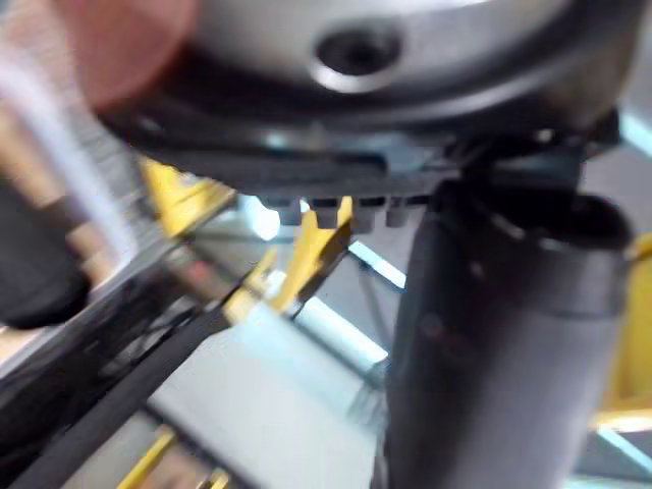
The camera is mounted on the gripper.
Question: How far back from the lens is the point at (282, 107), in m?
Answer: 0.044 metres

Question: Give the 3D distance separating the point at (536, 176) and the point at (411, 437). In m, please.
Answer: 0.057 metres

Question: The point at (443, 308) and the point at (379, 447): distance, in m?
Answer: 0.054 metres

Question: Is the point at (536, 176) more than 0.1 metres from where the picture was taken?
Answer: Nope

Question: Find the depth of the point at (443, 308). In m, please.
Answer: 0.054 metres

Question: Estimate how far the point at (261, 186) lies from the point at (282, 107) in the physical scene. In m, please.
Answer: 0.027 metres

